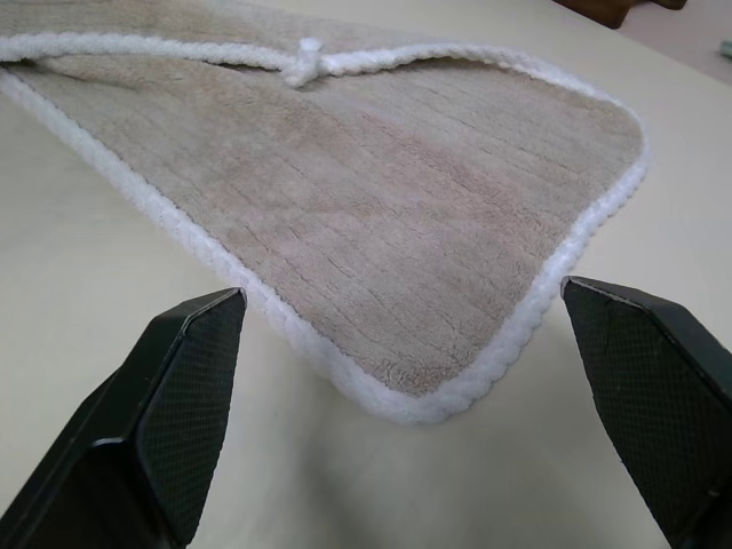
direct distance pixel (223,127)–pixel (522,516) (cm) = 18.2
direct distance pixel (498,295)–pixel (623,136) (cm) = 15.2
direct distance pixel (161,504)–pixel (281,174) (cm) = 14.2
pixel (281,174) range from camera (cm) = 18.3
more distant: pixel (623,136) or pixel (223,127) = pixel (623,136)
